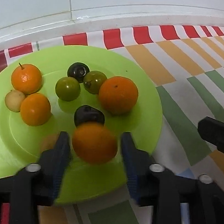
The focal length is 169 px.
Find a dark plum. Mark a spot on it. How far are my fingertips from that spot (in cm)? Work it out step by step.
Where the fingertips would meet: at (94, 137), depth ≈ 13.1 cm
Dark plum: at (89, 115), depth ≈ 15.5 cm
Forward = object depth - fingertip depth = 15.5 - 13.1 = 2.4 cm
Right of the fingertips ≈ -0.5 cm
Down from the fingertips ≈ -1.5 cm
Total distance = √(forward² + right² + down²) = √(2.4² + (-0.5)² + (-1.5)²) = 2.9 cm
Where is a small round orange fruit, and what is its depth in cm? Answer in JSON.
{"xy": [94, 143], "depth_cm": 10.9}
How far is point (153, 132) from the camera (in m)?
0.153
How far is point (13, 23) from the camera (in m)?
0.240
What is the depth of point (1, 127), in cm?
16.5
